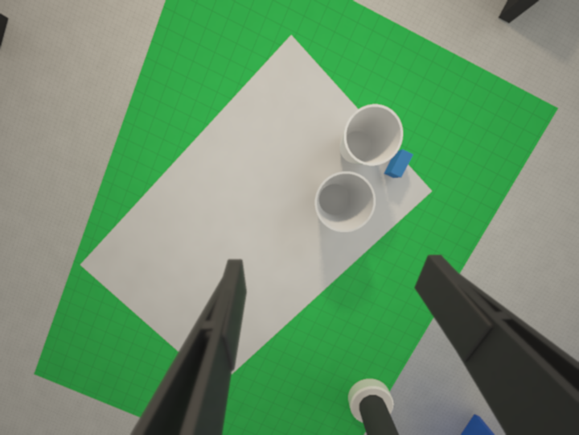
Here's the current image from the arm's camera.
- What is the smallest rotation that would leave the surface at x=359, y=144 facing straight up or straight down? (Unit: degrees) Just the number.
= 0
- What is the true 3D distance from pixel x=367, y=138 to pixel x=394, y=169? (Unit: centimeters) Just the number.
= 7.7
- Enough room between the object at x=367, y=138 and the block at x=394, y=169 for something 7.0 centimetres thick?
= no
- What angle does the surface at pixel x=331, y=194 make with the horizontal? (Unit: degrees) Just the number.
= 0
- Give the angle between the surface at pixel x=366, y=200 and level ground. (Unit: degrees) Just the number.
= 81
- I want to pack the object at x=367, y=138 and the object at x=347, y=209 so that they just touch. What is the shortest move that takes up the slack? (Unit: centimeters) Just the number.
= 1.7
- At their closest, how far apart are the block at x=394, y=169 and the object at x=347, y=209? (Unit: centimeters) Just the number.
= 6.7
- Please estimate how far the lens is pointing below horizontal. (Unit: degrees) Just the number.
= 83
